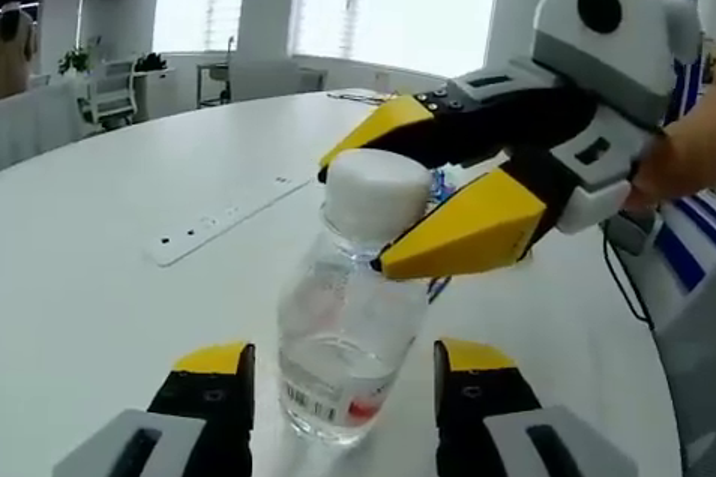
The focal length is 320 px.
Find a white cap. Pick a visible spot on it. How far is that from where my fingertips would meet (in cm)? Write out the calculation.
Where the fingertips would meet: pixel (338, 327), depth ~ 12.4 cm
White cap: pixel (377, 189), depth ~ 8.4 cm
Forward = object depth - fingertip depth = 8.4 - 12.4 = -4.0 cm
Right of the fingertips ~ 1.1 cm
Down from the fingertips ~ -5.5 cm
Straight-line distance = sqrt(forward**2 + right**2 + down**2) = sqrt((-4.0)**2 + 1.1**2 + (-5.5)**2) = 6.9 cm
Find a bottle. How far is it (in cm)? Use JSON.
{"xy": [351, 321], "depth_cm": 9.4}
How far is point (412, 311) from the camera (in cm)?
10.0
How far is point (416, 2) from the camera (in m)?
2.076
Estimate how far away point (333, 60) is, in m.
2.512
